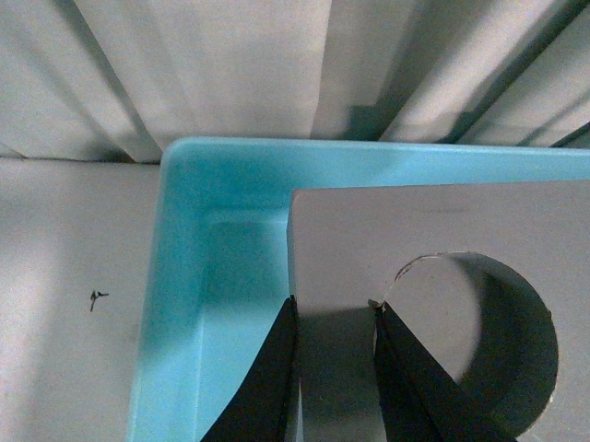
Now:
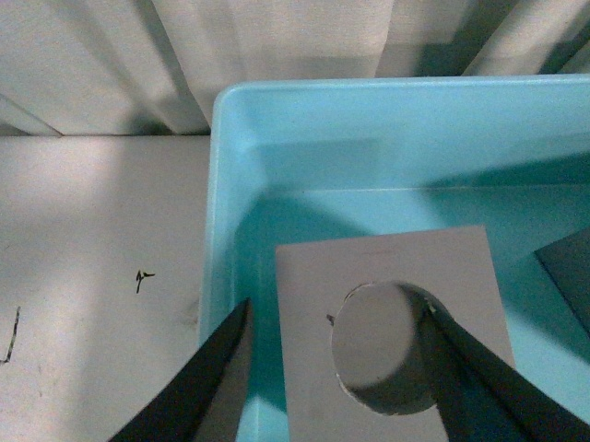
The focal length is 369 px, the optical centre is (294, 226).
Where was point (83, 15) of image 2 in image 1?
[50, 69]
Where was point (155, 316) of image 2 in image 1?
[107, 332]
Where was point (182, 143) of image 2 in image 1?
[142, 170]
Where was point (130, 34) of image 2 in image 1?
[93, 85]
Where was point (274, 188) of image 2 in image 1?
[223, 218]
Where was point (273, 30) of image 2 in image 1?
[218, 93]
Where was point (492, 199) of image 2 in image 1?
hidden
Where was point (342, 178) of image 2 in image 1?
[284, 212]
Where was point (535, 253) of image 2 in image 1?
hidden
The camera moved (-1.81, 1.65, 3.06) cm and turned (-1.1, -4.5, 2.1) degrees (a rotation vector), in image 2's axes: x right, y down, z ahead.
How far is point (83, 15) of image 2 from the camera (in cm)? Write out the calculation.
Match in image 1: (50, 69)
Lens distortion: small
Without the rotation = (50, 69) rotated by (1.1, 4.5, -2.1) degrees = (83, 76)
Disparity in y = 76 - 15 = 61 px
Pixels from centre = 76 - 226 = -150 px
Depth = (focal length × move down - pixels from centre × move ahead) / disparity = (369 × 1.65 - (-150) × 3.06) / 61 = (608.85 - (-459)) / 61 = 1067.85 / 61 = 17.5 cm
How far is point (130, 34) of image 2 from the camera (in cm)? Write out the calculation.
Match in image 1: (93, 85)
Lens distortion: small
Without the rotation = (93, 85) rotated by (1.1, 4.5, -2.1) degrees = (123, 89)
Disparity in y = 89 - 34 = 55 px
Pixels from centre = 89 - 226 = -137 px
Depth = (focal length × move down - pixels from centre × move ahead) / disparity = (369 × 1.65 - (-137) × 3.06) / 55 = (608.85 - (-419.22)) / 55 = 1028.07 / 55 = 18.7 cm
